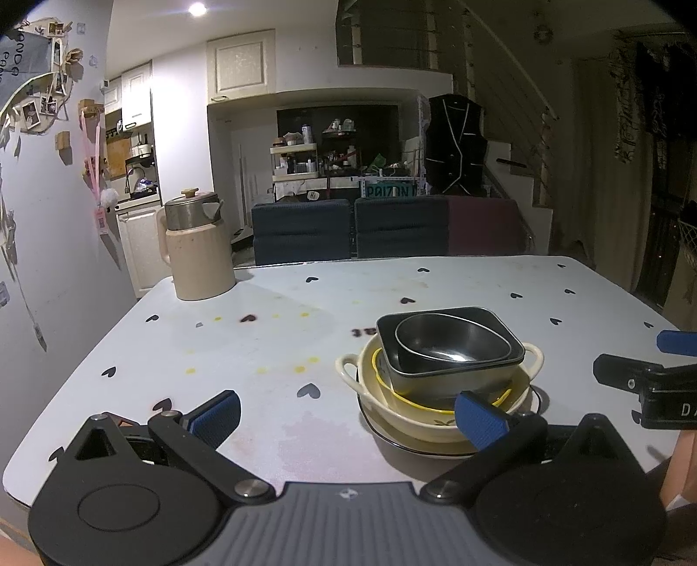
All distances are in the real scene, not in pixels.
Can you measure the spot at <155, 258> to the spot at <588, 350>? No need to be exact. about 2.53 meters
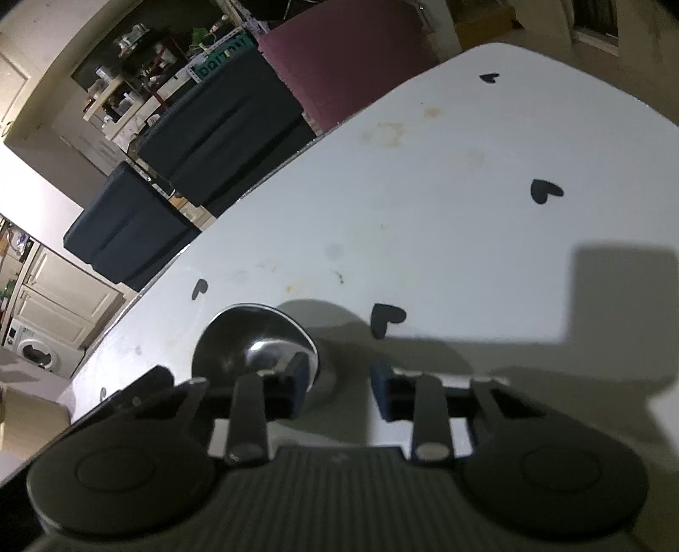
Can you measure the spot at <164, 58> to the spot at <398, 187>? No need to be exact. about 1.74 meters
